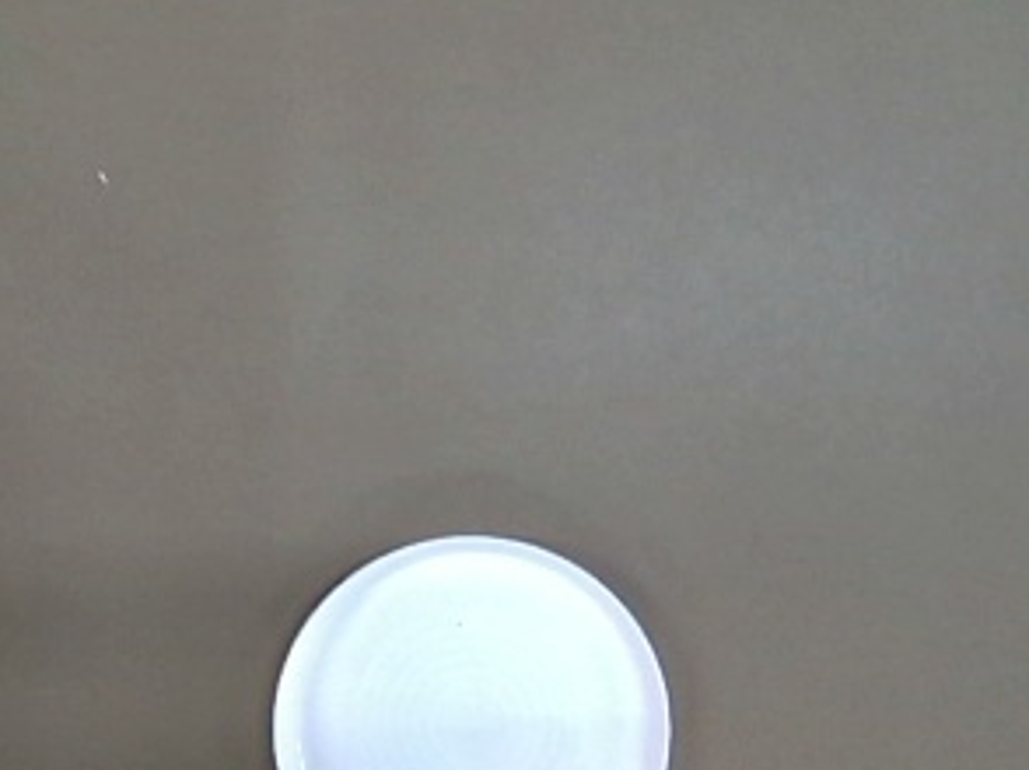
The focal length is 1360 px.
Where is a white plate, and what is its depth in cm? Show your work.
Location: (446, 680)
Opposite edges: (274, 731), (670, 731)
Apparent size = 670 - 274 = 396 px
Actual size ≈ 18.6 cm
Distance = focal length * actual size / apparent size = 1360 * 18.6 / 396 = 63.9 cm
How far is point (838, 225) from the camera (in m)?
0.615
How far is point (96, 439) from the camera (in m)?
0.636
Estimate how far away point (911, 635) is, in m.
0.636
